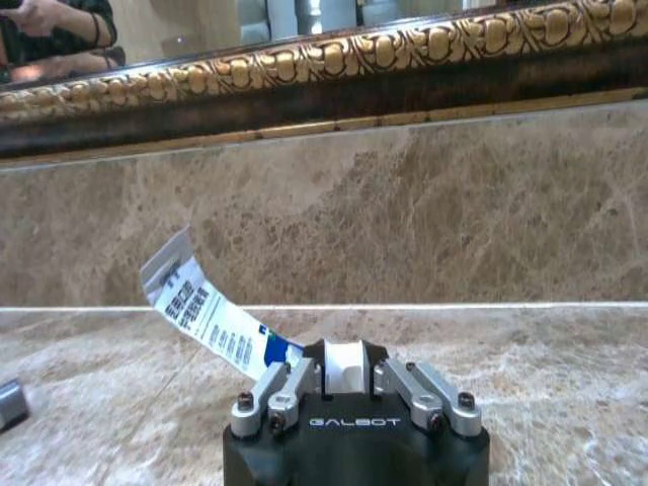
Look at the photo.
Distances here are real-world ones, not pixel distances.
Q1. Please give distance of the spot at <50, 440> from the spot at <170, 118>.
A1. approx. 20.7 centimeters

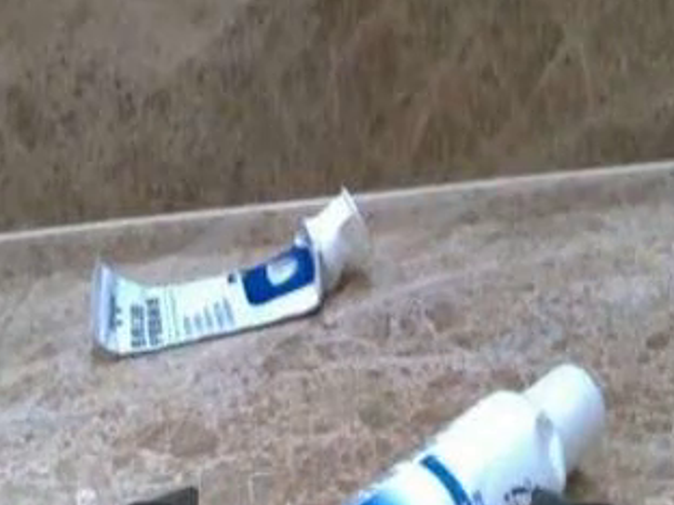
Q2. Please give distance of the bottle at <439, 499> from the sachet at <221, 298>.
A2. approx. 19.2 centimeters

